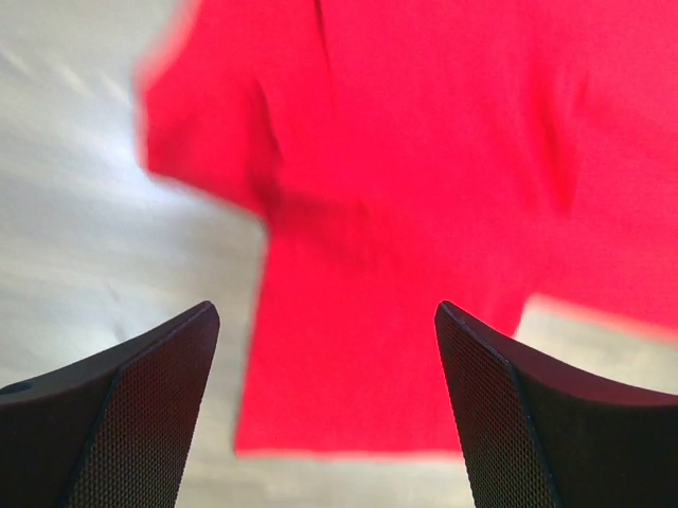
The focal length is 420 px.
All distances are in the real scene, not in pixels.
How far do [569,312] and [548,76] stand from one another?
0.537 feet

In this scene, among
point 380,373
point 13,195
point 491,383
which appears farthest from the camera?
point 380,373

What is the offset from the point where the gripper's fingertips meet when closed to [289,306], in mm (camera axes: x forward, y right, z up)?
(90, -24, -8)

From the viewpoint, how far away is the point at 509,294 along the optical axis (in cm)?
27.9

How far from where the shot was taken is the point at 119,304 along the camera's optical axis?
8.73 inches

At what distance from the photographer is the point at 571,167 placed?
0.277 metres

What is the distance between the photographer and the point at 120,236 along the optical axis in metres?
0.217

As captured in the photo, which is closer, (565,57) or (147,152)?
(147,152)

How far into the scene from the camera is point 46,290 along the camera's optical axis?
0.695 feet

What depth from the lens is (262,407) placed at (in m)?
0.248

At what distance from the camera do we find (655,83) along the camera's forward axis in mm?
288

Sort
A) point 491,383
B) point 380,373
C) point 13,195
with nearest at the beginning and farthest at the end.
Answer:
point 491,383, point 13,195, point 380,373

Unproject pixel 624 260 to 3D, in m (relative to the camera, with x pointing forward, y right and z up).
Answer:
(0.301, 0.207, -0.001)

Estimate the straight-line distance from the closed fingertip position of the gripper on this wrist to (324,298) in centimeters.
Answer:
9.5

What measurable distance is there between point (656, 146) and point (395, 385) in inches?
9.96

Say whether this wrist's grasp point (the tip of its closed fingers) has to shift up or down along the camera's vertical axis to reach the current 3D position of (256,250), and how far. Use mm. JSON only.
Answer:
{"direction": "up", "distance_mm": 24}

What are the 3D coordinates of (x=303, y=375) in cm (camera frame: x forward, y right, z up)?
(24.9, -2.3, -7.0)

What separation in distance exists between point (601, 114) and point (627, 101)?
0.081 feet

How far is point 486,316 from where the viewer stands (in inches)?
11.00

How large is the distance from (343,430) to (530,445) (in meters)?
0.205

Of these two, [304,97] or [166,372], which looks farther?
[304,97]

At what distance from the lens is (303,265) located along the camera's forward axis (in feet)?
0.779

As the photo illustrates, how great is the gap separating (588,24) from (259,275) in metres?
0.266

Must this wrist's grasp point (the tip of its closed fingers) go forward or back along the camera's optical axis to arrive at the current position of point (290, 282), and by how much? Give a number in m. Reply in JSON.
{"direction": "forward", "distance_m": 0.087}

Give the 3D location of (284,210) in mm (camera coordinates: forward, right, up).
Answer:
(230, -32, 27)

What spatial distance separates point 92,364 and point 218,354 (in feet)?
0.507

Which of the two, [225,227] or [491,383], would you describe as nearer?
[491,383]
